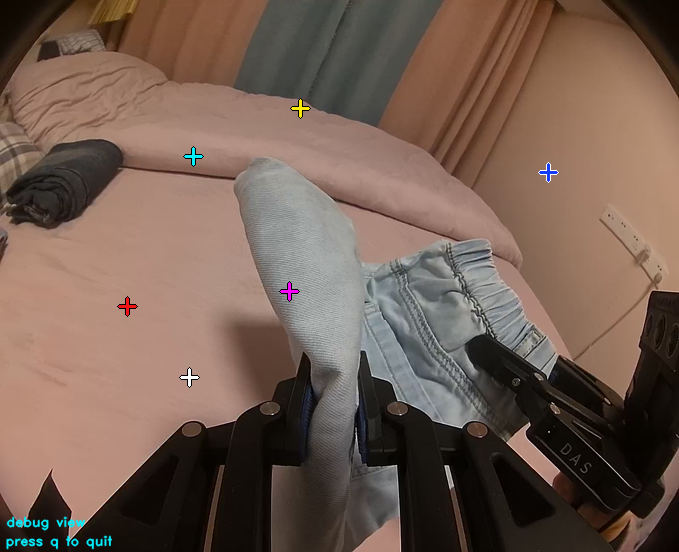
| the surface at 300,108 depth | 0.634m. |
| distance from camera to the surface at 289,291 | 0.092m. |
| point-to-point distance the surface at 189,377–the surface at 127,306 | 0.087m. |
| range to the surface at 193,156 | 0.297m. |
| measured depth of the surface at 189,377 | 0.156m. |
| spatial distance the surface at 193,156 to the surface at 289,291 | 0.338m. |
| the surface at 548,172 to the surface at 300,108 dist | 1.229m. |
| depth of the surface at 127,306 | 0.168m. |
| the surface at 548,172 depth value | 0.922m. |
